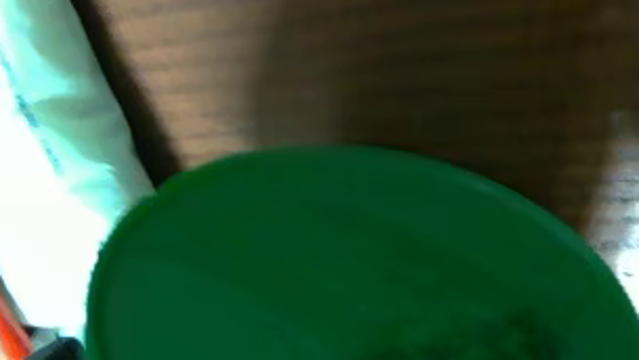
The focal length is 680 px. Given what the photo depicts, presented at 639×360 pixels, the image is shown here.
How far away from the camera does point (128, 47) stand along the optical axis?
0.129 m

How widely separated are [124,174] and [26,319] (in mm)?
40

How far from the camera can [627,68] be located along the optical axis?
0.090m

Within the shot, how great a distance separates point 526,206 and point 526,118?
14 mm

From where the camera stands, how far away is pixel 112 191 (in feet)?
0.410

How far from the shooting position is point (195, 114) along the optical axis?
0.128 meters

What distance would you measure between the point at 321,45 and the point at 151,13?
0.111 ft

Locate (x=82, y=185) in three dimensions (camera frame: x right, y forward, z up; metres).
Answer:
(-0.041, 0.123, -0.001)

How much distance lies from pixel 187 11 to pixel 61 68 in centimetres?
2.4

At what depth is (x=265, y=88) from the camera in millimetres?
119

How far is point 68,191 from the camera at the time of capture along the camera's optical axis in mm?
123

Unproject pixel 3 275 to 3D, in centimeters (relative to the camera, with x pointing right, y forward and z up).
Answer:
(-6.0, 13.6, -1.8)

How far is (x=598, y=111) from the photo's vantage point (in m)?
0.094

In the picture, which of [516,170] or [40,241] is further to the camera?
[40,241]

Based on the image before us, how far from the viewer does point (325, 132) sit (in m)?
0.117

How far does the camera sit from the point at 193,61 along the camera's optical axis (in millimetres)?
123

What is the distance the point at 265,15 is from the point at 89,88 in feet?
0.119

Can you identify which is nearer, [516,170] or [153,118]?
[516,170]

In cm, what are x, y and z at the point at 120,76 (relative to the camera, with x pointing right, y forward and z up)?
(-3.8, 13.3, 2.0)

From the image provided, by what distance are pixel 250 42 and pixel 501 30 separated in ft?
0.142
